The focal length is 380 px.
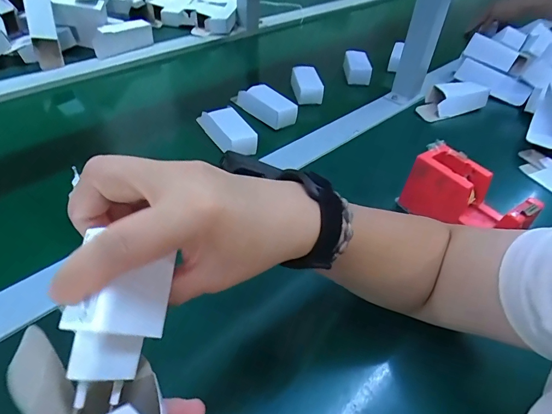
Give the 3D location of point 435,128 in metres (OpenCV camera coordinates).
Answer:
(0.276, -0.136, 0.653)

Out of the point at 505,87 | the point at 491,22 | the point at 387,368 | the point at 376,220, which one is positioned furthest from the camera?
the point at 491,22

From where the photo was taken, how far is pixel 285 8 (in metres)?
1.114

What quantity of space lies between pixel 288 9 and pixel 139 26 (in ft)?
1.588

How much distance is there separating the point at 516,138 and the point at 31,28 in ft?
2.912

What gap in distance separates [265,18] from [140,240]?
1.242 m

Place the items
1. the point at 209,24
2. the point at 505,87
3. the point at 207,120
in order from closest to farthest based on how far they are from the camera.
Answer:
the point at 207,120, the point at 505,87, the point at 209,24

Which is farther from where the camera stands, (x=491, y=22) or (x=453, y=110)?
(x=491, y=22)

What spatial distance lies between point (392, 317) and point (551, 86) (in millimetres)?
515

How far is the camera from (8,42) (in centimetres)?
69.9

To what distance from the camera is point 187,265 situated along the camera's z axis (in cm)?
19.0

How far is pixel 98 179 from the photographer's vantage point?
0.165m

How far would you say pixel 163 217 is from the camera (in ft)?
0.512

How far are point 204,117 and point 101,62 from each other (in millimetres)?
336

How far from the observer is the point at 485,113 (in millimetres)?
690

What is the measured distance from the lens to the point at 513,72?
71.9 centimetres

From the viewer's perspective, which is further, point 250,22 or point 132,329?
point 250,22

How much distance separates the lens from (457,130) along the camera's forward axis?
0.670 m

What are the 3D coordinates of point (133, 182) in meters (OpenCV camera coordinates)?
(-0.063, -0.011, 0.166)

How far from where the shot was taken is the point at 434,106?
0.658 metres

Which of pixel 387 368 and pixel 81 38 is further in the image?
pixel 81 38

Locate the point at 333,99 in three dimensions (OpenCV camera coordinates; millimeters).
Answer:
(128, -243, 850)
